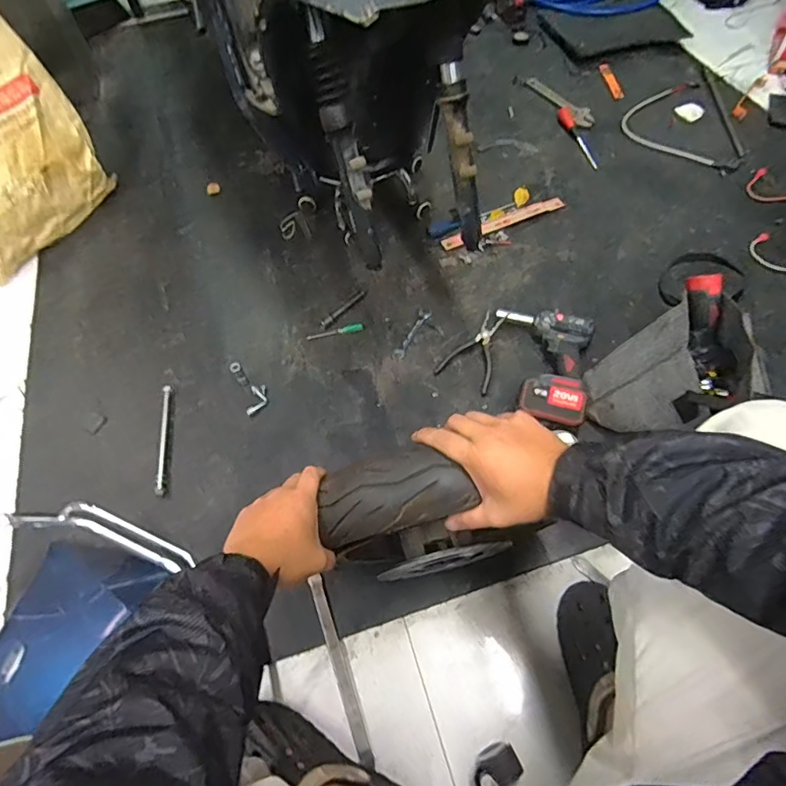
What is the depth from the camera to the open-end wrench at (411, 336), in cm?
108.5
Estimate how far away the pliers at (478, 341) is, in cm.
102.9
